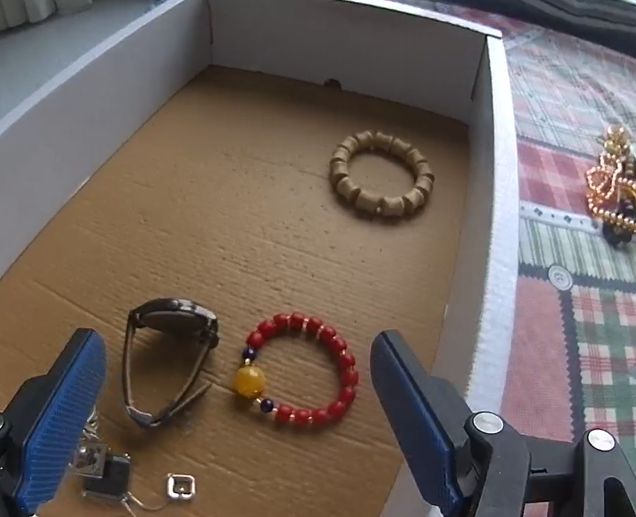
How far into the scene is the surface at 225,129, counting from the camera? Tell me briefly. Approximately 0.362 metres.
Which is closest to the camera between the surface at 120,14 and the surface at 478,334? Tell me briefly. The surface at 478,334, it seems.
By how much does the camera's distance to the surface at 374,189 exceed its distance to the surface at 249,454? Tell me briefly. 0.119 metres.
Is the surface at 314,185 more in the foreground than the surface at 29,414? (Y/N) N
what is distance between the surface at 249,454 and the surface at 478,334
Tell me briefly. Looks like 0.132 metres.
Tell me how far it is between the surface at 225,129 and the surface at 120,14. Tell me briefly. roughly 0.410 metres
